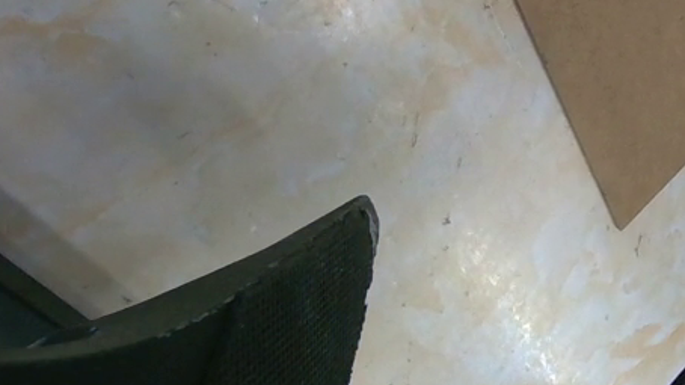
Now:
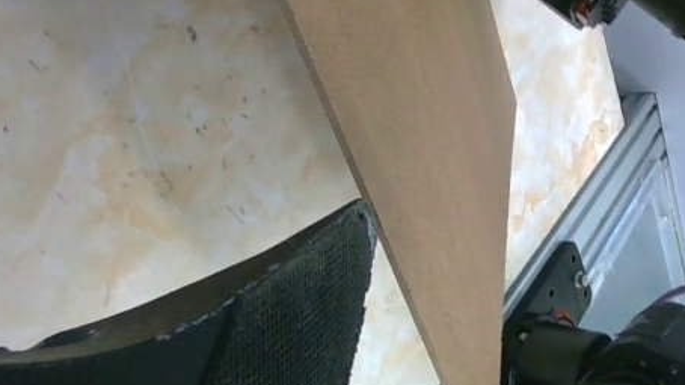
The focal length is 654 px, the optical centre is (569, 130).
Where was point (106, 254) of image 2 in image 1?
[417, 78]
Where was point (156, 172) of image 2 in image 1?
out of view
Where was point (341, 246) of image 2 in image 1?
on the gripper
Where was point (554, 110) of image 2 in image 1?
out of view
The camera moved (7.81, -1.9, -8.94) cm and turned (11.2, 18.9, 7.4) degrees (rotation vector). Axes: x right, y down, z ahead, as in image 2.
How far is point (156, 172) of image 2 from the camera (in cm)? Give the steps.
In image 1: out of view, so can't triangulate
Depth ≈ 25.6 cm
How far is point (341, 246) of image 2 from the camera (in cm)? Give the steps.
In image 1: it moves with the camera, so can't triangulate
Depth ≈ 12.3 cm
